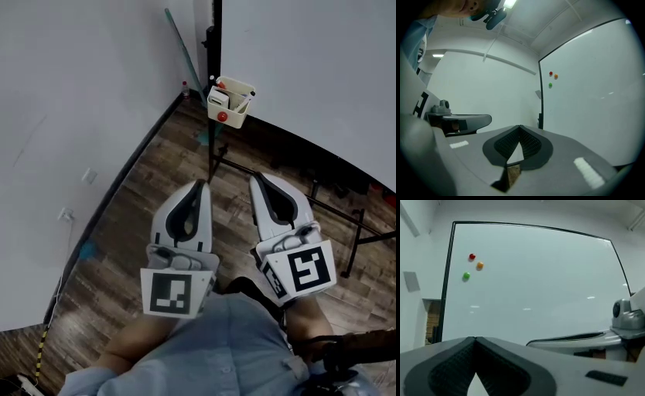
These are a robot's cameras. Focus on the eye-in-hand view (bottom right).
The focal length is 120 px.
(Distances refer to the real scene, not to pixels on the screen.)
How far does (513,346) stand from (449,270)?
1.645 ft

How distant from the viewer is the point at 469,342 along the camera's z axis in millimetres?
96

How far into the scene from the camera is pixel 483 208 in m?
1.45

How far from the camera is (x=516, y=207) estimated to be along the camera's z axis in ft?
5.29

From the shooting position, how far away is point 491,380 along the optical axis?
8.9cm

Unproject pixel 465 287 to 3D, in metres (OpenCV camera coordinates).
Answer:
(-0.228, -0.037, 0.474)

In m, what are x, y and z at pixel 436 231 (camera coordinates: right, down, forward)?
(-1.020, -0.832, 1.154)

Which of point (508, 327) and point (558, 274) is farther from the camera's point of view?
point (558, 274)

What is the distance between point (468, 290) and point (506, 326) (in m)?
0.21

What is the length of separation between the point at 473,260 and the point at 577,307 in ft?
1.78

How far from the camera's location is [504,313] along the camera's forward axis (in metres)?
0.51

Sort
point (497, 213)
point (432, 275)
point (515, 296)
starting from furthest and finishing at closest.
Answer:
point (497, 213) > point (432, 275) > point (515, 296)

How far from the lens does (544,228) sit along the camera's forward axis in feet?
2.34

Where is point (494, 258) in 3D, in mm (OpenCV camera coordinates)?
(-121, -184, 552)

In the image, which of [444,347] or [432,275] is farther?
[432,275]

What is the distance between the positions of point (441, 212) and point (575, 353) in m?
2.03

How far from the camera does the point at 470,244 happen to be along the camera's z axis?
0.53 metres

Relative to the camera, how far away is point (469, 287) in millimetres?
480

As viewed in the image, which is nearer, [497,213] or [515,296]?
[515,296]

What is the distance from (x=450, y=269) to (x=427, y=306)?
94.0 centimetres

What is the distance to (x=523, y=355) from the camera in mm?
79

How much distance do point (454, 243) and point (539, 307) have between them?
1.625ft

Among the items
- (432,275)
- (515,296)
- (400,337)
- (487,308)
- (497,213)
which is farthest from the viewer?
(497,213)
